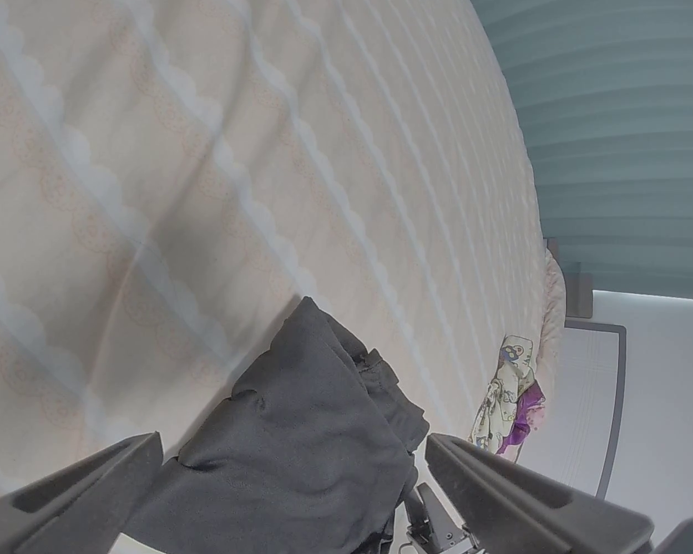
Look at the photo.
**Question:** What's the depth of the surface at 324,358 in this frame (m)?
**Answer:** 0.184

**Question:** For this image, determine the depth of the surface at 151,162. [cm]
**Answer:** 12.5

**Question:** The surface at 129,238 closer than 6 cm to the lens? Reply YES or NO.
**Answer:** NO.

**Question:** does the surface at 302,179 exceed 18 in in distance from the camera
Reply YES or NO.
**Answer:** NO.

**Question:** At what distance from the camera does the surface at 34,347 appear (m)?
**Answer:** 0.081

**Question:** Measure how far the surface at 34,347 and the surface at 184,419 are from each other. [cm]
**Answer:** 9.0

